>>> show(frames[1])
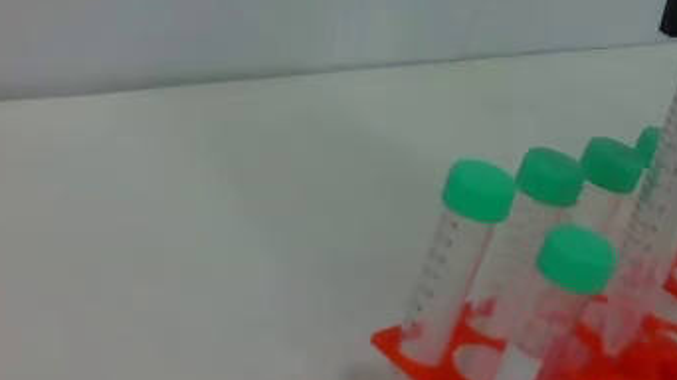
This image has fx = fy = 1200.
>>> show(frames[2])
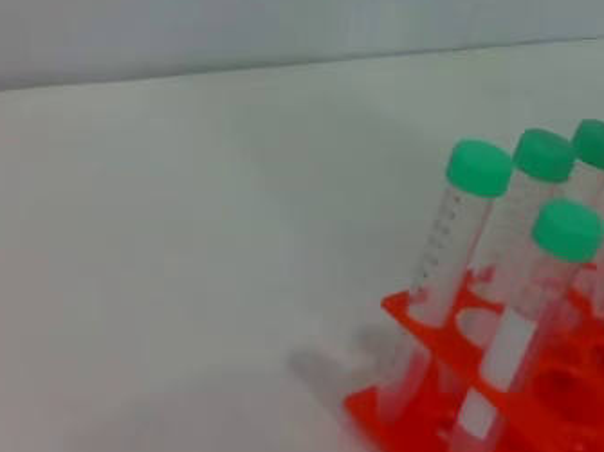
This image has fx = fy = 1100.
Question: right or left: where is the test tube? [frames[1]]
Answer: right

